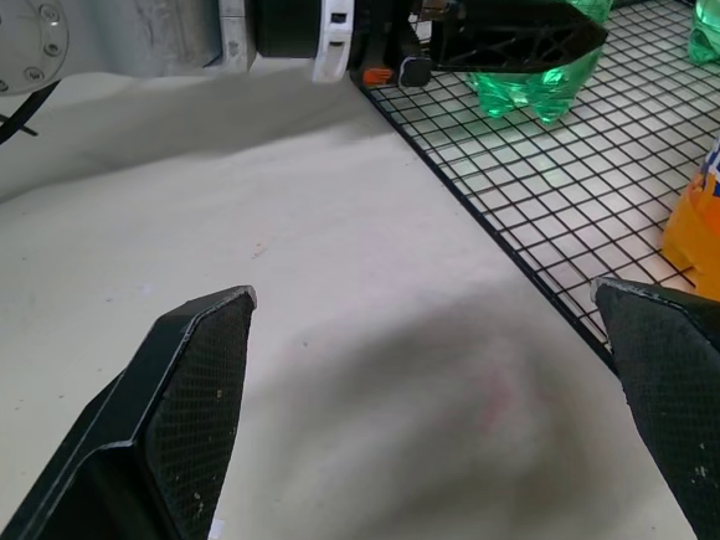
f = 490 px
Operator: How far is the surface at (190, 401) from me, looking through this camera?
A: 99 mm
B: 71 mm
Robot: B: 71 mm
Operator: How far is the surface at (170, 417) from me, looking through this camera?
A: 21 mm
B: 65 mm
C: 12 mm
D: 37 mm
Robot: B: 65 mm
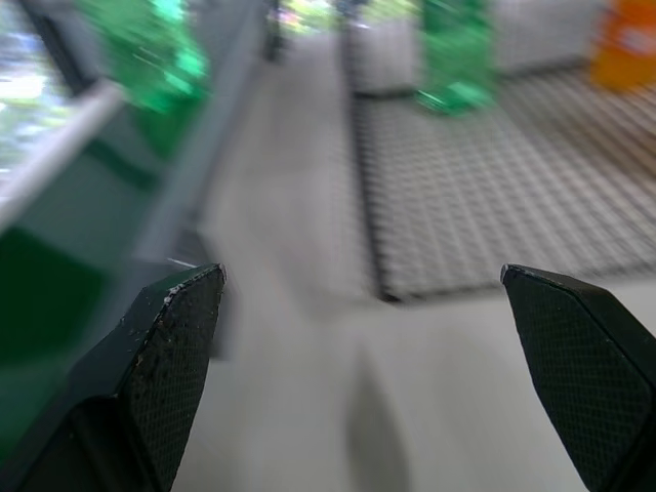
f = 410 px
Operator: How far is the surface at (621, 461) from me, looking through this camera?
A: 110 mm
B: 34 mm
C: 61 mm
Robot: C: 61 mm
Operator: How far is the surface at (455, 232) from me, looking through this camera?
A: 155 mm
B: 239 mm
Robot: B: 239 mm
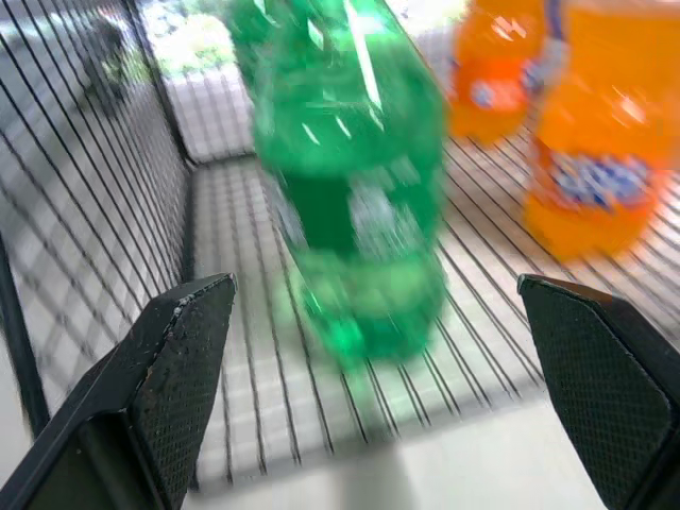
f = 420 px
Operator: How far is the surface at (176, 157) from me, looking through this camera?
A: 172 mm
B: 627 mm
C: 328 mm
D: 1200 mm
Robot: C: 328 mm
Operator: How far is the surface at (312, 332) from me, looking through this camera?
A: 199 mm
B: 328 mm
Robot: A: 199 mm
